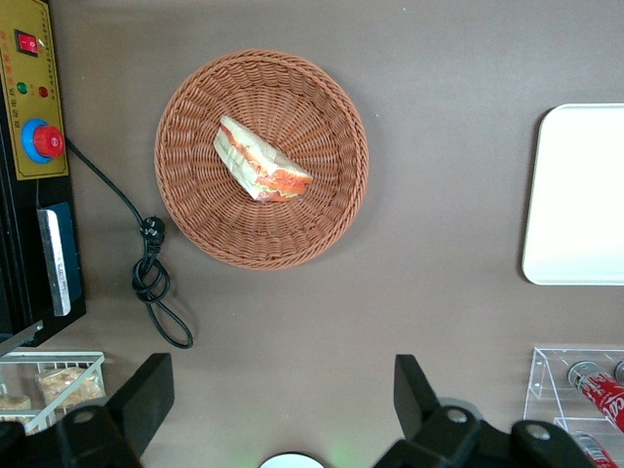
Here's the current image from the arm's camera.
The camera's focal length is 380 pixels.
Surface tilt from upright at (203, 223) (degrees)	34
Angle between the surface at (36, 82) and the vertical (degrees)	4
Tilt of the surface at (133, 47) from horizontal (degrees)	0
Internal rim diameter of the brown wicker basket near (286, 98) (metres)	0.272
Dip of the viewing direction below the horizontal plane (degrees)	77
